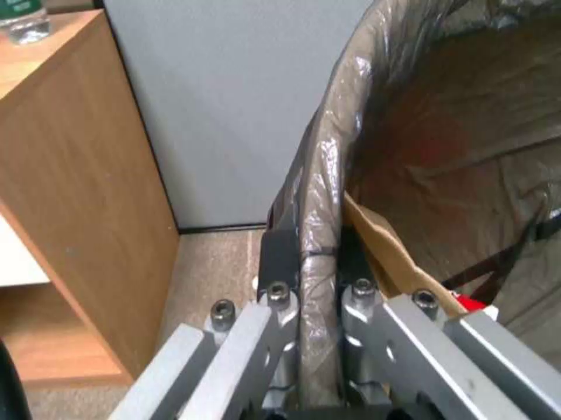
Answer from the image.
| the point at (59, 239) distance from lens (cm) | 38.1 |
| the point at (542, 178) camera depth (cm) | 20.7 |
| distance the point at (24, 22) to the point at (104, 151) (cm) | 15.9 |
